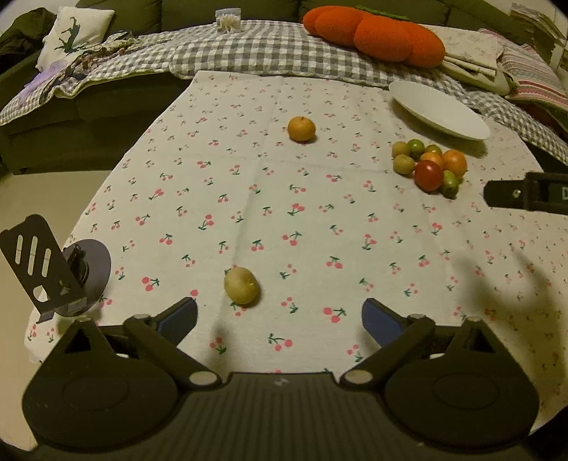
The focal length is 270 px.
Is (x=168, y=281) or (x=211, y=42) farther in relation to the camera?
(x=211, y=42)

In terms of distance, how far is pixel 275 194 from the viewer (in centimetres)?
26.8

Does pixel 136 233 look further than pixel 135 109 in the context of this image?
No

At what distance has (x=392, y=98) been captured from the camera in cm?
44.3

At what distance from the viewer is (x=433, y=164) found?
0.267m

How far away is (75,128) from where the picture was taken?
591mm

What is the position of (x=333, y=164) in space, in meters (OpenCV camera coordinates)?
(0.063, -0.089, 0.303)

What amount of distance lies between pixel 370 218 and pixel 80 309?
0.279m

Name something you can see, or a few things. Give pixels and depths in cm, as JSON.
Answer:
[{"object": "pale yellow-green fruit", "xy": [241, 285], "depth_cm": 18.7}, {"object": "cherry-print tablecloth", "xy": [284, 213], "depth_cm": 25.3}, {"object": "empty white plate", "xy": [438, 110], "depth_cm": 42.3}, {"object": "lone small orange", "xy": [301, 130], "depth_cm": 31.5}]

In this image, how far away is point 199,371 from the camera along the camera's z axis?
0.063m

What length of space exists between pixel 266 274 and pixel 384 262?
10.4cm

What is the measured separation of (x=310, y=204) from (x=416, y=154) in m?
0.180

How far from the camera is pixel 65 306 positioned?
0.526ft

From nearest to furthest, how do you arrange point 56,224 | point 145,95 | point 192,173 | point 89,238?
point 89,238 < point 192,173 < point 145,95 < point 56,224

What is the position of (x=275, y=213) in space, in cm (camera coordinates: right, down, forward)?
(-0.5, -2.4, 25.3)

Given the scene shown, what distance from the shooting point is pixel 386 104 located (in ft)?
1.387

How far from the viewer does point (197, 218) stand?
0.245m

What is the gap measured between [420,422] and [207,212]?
242 millimetres
